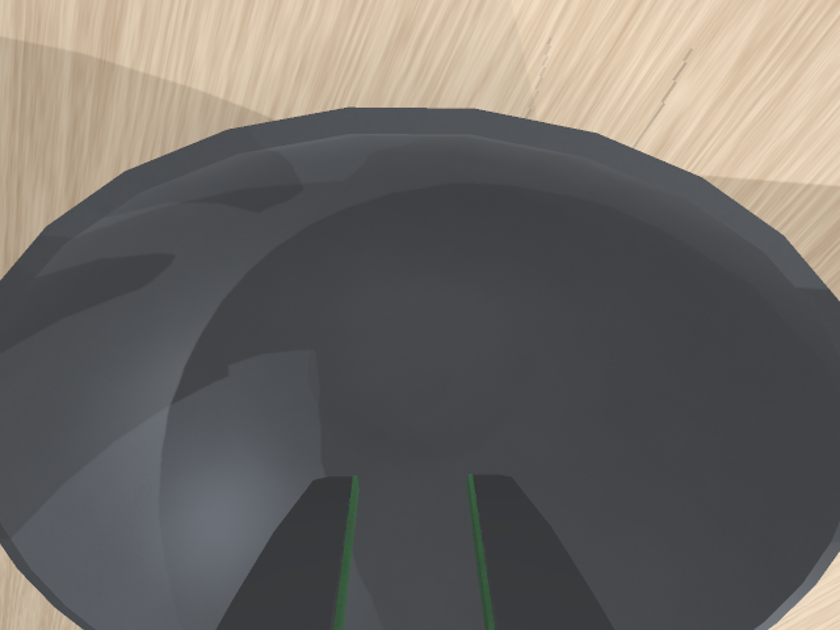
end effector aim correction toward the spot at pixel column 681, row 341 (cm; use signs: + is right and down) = 6, -2
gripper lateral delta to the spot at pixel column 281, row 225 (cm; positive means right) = -3
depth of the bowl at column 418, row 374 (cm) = 15
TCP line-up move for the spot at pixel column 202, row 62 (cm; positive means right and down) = -5, -8
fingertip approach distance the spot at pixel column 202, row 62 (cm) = 5
